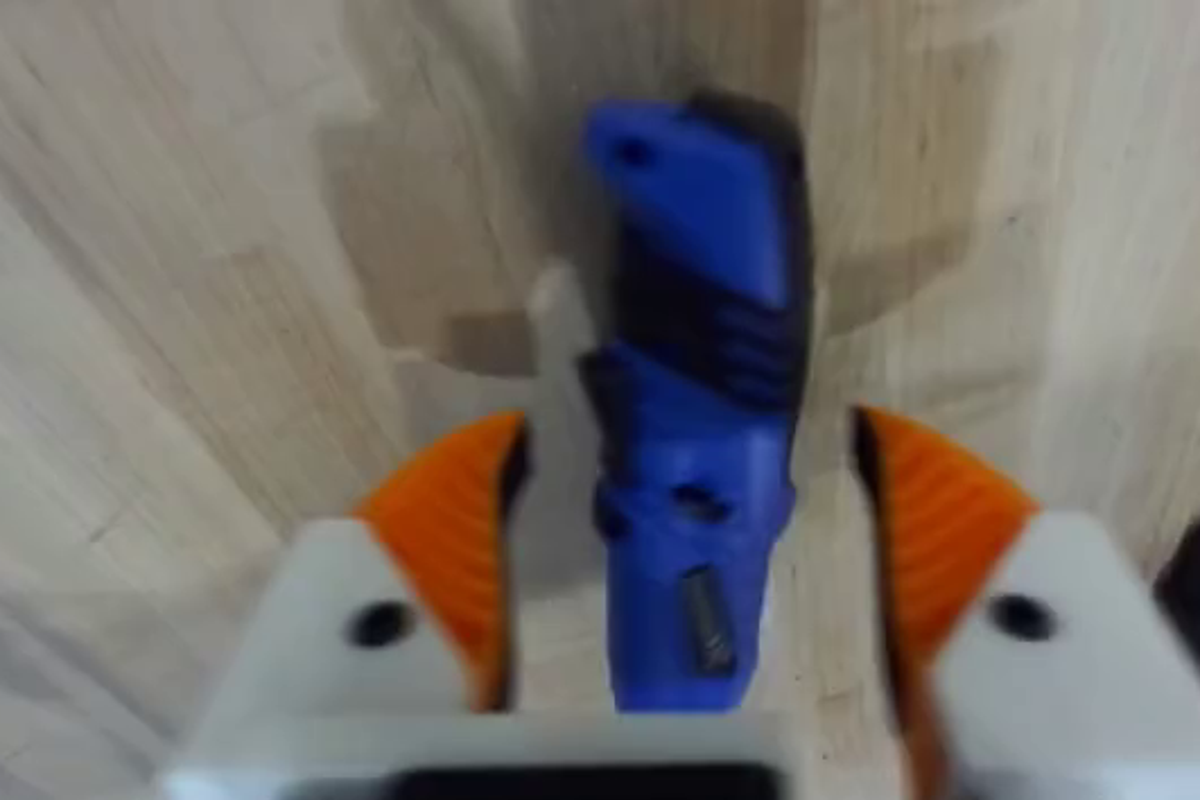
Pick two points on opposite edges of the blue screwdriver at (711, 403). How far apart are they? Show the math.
Actual size ≈ 4.9 cm
Endpoints: (591, 399), (799, 407)
Size in pixels = √((799 - 591)² + (407 - 399)²) = 208 px
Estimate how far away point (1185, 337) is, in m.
0.255
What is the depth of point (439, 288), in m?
0.203
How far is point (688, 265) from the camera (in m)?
0.179
